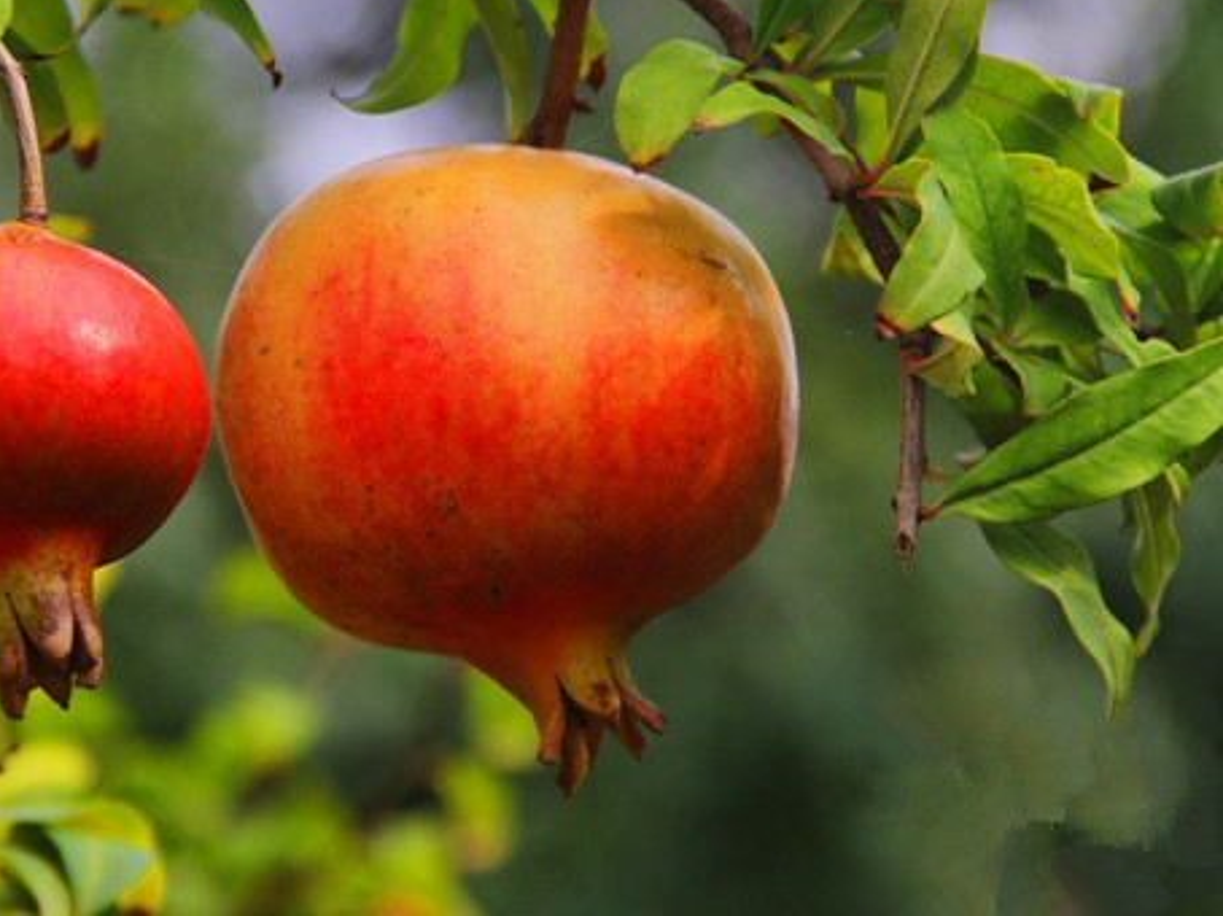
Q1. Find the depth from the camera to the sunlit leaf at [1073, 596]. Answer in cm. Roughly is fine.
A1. 47cm

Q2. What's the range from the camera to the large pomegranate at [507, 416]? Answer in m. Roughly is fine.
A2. 0.46m

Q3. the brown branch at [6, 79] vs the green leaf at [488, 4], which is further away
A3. The green leaf

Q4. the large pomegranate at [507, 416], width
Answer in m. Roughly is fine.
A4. 0.09m

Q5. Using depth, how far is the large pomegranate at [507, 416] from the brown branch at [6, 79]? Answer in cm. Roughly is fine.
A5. 9cm

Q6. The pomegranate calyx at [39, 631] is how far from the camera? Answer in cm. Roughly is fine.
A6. 44cm

